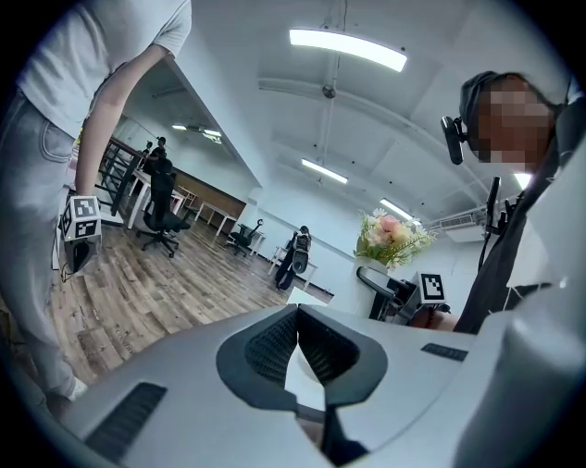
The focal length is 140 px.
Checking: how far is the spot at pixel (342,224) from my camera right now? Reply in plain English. 4.50 metres or so.
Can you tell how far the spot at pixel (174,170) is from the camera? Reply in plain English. About 5.47 metres from the camera.
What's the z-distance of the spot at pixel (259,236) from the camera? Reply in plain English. The spot at pixel (259,236) sits about 4.39 metres away.
